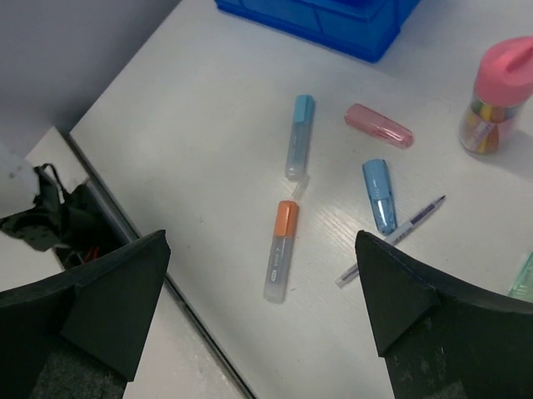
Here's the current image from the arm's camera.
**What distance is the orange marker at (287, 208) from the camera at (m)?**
Looking through the camera, the orange marker at (287, 208) is about 0.392 m away.

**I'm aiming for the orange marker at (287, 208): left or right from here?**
Aligning the TCP with the orange marker at (287, 208) requires a shift to the right.

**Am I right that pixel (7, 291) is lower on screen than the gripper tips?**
Yes.

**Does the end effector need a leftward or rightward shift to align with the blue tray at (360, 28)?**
Compared with the jaws, the blue tray is off to the right.

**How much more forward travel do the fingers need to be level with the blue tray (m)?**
Projected onto the approach axis, the distance from the fingertips to the blue tray comes to 0.313 m.

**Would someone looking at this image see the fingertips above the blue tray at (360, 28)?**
No.

